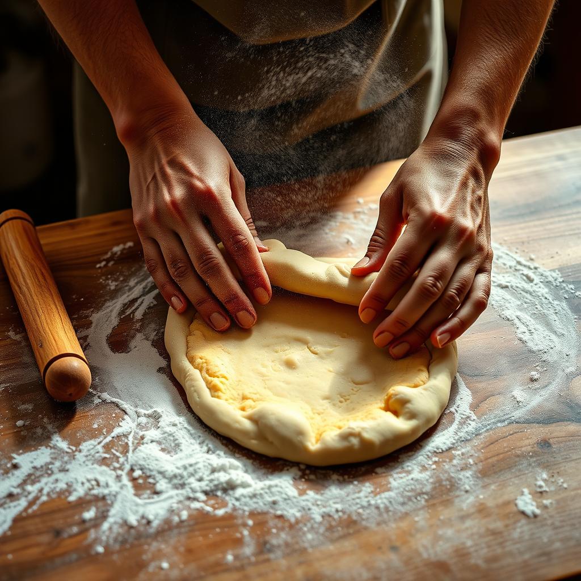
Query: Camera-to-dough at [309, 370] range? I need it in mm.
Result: 708
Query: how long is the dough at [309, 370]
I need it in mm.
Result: 225
